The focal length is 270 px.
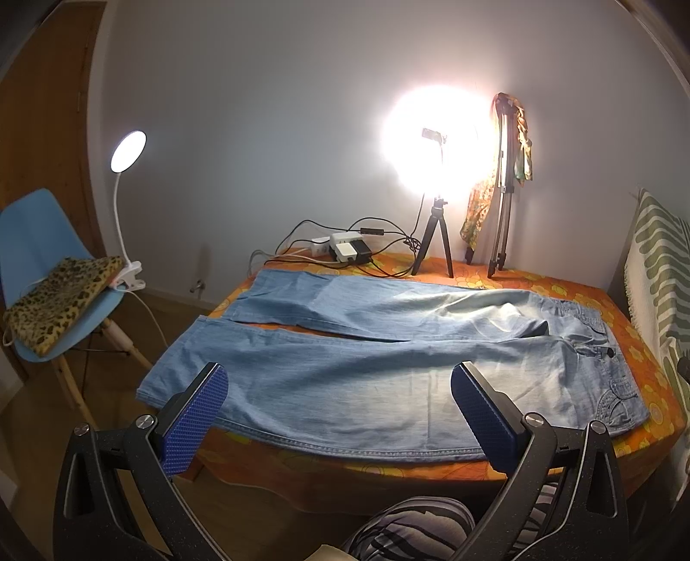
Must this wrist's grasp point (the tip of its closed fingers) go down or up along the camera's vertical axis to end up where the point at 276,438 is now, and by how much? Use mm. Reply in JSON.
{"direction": "down", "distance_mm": 149}

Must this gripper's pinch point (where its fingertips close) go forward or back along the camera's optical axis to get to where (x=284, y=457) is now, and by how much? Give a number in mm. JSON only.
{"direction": "forward", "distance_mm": 145}

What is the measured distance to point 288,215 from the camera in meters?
0.83

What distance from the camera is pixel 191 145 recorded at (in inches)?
30.56

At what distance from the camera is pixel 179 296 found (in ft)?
3.90

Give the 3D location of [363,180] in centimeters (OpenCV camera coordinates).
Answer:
(6.4, -30.4, 71.5)

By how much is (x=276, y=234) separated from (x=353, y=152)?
377 mm

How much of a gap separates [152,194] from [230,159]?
0.51 metres

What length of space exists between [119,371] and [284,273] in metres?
0.87

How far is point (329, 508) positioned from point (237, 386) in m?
0.34

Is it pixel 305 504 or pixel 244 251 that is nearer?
pixel 305 504

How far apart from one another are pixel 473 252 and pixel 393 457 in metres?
0.65

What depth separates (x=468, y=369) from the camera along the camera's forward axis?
95mm

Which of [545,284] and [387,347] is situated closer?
[387,347]

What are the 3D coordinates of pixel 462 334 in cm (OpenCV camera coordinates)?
(22.3, 8.7, 44.9)

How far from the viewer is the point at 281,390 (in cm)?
34.7

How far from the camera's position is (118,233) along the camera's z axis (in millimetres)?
491

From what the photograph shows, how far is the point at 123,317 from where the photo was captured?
1082mm

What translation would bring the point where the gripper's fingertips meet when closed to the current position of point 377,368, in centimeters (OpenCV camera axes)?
(5.5, 8.6, 25.0)

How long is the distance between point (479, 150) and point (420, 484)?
735mm

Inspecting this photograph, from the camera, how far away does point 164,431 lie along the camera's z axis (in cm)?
6.0

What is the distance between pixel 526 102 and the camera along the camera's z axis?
468mm

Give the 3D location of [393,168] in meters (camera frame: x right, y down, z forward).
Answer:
(0.146, -0.329, 0.675)

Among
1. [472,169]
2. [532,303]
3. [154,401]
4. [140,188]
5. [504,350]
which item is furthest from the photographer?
[140,188]

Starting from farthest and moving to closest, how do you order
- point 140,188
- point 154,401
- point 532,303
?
point 140,188, point 532,303, point 154,401

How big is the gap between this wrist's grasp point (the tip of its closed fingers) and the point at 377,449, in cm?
21.2

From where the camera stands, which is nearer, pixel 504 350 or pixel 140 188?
pixel 504 350
